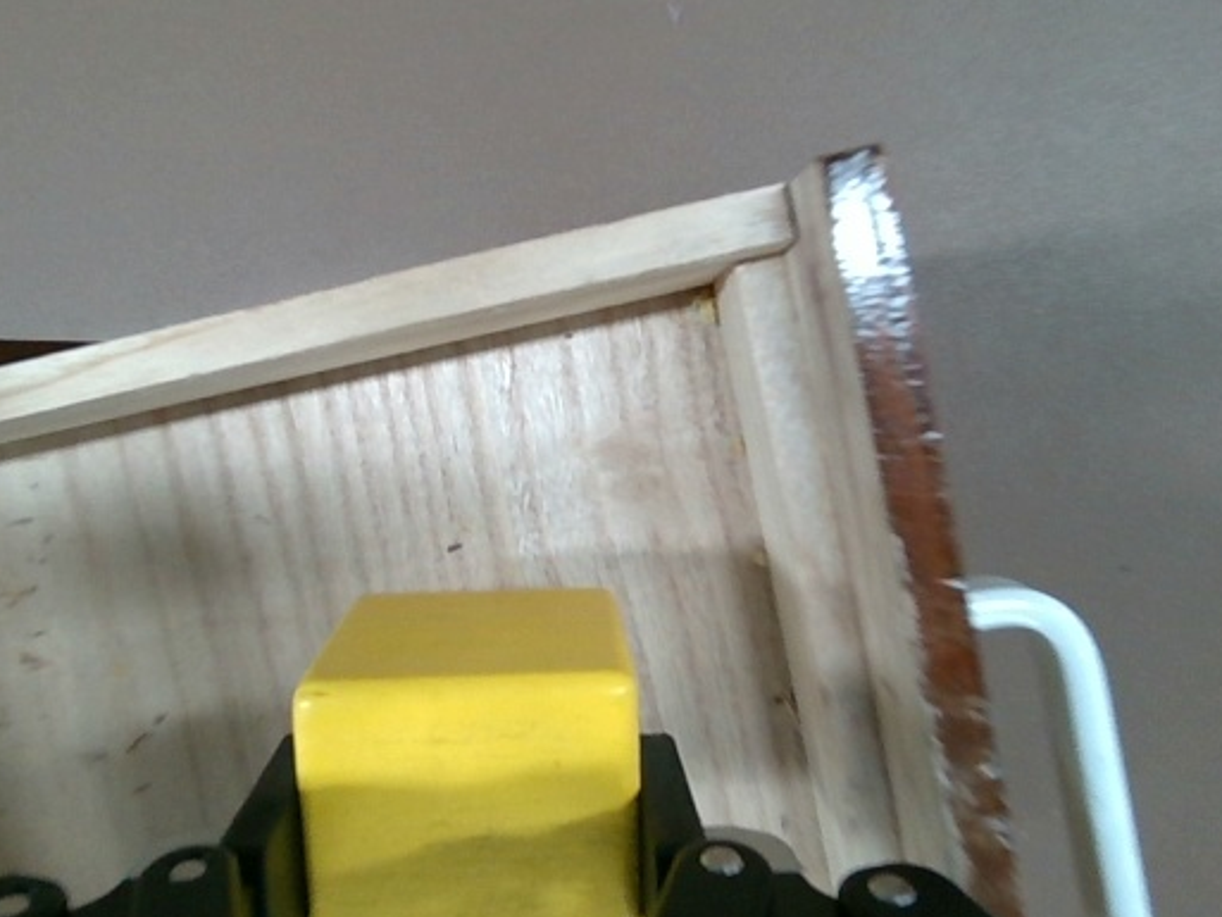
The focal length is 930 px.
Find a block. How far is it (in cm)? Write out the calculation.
Position in the image: (468, 784)
Edges: (302, 796), (640, 787)
Size in pixels = √((640 - 302)² + (796 - 787)²) = 338 px
Real size ≈ 5.1 cm
Depth = focal length · real size / size in pixels = 930 · 5.1 / 338 = 14.0 cm
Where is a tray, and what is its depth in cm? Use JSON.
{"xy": [368, 498], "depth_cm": 20.7}
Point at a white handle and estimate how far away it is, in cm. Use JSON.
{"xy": [1082, 751], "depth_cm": 17.6}
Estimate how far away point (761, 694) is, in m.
0.208
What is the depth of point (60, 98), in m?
0.335
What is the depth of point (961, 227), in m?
0.287
